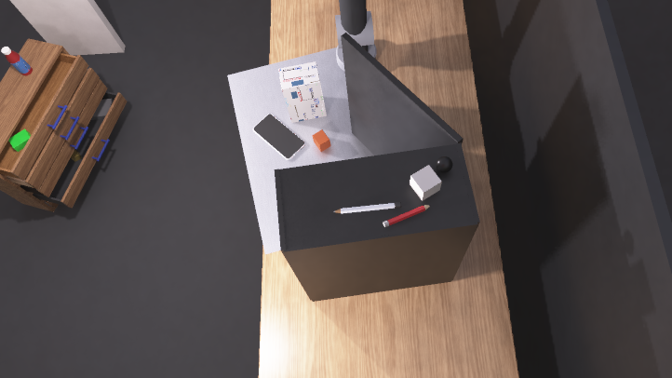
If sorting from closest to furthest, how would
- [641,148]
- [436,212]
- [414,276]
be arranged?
[641,148]
[436,212]
[414,276]

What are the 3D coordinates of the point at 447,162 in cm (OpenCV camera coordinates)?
(19.3, -4.6, 95.0)

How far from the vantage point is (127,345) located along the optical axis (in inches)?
86.85

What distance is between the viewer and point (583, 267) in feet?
3.56

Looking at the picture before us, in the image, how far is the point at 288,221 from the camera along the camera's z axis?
3.157 ft

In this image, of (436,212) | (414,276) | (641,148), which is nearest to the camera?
(641,148)

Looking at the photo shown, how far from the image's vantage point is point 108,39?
2.68 m

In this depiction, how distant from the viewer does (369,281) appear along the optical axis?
1.21 metres

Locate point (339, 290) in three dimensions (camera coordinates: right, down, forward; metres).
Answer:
(0.008, 0.230, 1.251)

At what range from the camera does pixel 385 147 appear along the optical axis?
1.34m

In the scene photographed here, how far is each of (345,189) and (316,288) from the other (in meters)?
0.32

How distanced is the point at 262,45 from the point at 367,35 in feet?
4.63

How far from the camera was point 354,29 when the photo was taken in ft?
4.60

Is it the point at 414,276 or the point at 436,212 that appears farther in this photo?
the point at 414,276

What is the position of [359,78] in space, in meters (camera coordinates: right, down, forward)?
(0.051, -0.237, 1.179)

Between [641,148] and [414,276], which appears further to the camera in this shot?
[414,276]

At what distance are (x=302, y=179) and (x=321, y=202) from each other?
5.8 cm

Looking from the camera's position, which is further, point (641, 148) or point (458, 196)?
point (458, 196)

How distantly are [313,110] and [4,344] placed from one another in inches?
66.72

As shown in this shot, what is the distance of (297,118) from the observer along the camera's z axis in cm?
149.9

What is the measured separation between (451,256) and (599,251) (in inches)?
10.69

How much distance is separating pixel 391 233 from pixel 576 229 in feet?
1.41

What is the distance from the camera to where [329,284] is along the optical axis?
1185 millimetres
